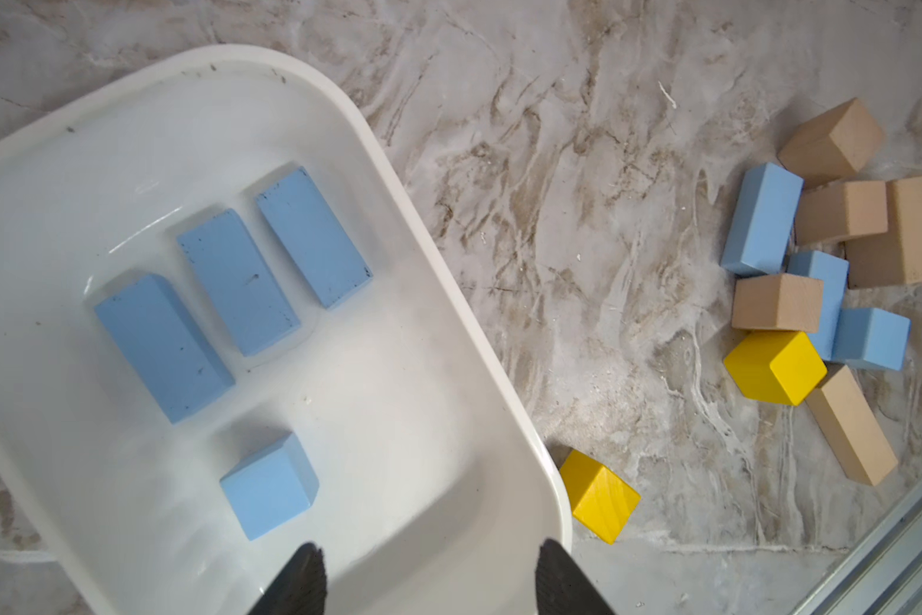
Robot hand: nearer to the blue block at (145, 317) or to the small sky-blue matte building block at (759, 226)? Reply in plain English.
It would be the blue block.
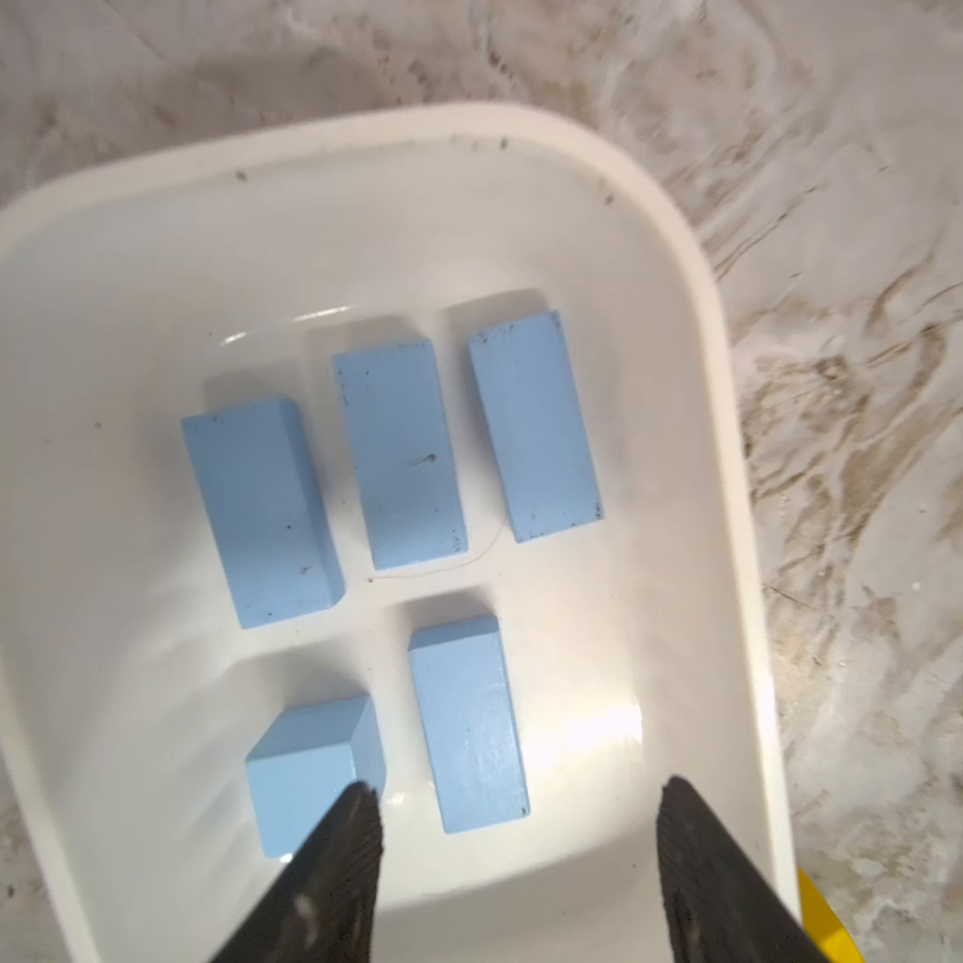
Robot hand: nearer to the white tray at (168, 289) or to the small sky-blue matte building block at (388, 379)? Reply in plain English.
It would be the small sky-blue matte building block.
